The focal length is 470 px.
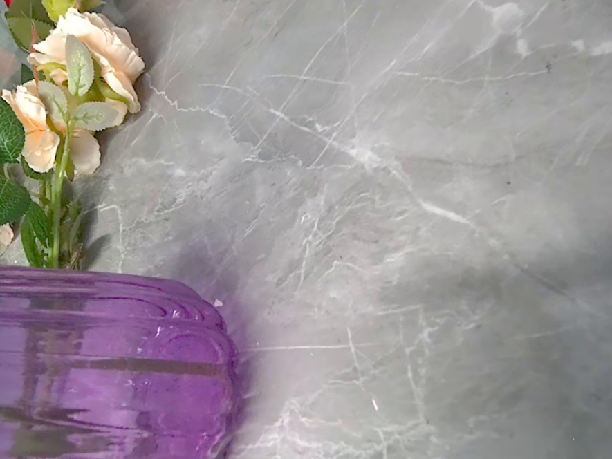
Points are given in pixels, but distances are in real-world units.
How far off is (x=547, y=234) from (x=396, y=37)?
0.111m

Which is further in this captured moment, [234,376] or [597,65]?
[234,376]

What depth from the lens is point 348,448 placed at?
0.182 meters

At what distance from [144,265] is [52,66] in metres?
0.144

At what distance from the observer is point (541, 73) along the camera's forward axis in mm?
186

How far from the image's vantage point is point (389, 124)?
215mm

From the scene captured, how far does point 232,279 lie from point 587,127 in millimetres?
161

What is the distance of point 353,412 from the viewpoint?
18.5cm

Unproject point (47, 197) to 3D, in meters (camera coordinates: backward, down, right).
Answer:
(-0.323, -0.021, -0.187)

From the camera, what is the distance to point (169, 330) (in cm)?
19.5

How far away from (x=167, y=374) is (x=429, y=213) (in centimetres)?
12.3

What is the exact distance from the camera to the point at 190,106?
0.303m

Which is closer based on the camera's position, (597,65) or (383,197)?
(597,65)

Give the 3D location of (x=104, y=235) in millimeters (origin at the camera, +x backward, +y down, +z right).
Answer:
(-322, 4, -144)

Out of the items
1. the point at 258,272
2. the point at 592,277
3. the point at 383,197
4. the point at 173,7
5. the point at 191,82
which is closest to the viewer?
the point at 592,277

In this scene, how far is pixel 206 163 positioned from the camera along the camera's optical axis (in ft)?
0.914

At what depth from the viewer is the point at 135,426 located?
17.7cm

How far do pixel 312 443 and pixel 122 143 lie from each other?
250 mm

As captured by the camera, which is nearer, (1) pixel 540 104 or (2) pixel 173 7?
(1) pixel 540 104

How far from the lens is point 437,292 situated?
7.15 inches

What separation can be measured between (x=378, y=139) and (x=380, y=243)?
0.046 metres

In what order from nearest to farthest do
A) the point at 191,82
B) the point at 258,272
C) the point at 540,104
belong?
the point at 540,104
the point at 258,272
the point at 191,82

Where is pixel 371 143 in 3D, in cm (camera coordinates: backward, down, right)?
(-21.8, -3.6, 2.9)
